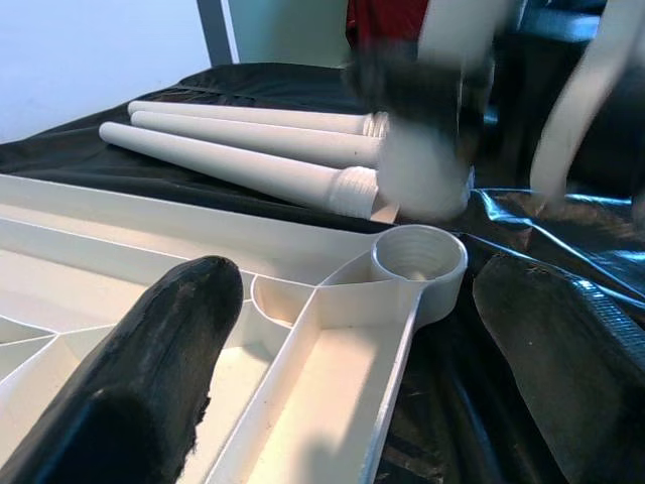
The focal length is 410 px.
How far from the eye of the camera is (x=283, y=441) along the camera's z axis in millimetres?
167

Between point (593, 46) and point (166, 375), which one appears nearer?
point (166, 375)

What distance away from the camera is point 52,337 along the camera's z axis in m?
0.190

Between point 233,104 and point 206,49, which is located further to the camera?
point 206,49

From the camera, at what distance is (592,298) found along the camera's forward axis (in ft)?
0.226

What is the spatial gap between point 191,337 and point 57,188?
0.329m

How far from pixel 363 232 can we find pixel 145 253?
5.59 inches

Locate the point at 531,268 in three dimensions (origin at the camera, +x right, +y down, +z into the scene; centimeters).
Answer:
(4.1, 0.6, 8.1)

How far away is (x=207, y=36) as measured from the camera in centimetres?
93.7

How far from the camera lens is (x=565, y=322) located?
69 millimetres

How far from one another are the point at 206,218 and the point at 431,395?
7.54 inches

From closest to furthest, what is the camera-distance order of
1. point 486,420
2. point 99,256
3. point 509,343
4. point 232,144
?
point 509,343 → point 486,420 → point 99,256 → point 232,144

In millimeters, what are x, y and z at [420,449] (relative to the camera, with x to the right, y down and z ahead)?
(37, 83, 161)

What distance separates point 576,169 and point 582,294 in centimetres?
7.6

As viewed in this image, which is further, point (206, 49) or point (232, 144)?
point (206, 49)

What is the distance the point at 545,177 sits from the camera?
13.6 centimetres

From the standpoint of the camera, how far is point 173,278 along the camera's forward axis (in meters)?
0.077

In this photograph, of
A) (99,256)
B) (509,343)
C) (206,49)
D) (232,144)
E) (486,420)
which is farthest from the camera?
(206,49)

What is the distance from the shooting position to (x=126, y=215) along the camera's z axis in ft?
1.034

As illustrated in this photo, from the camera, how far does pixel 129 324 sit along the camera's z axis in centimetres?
6.5

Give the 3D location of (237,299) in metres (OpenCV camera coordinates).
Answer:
(-0.021, 0.014, 0.095)

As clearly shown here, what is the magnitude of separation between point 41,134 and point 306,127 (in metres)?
0.361

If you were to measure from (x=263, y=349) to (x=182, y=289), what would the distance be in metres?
0.141
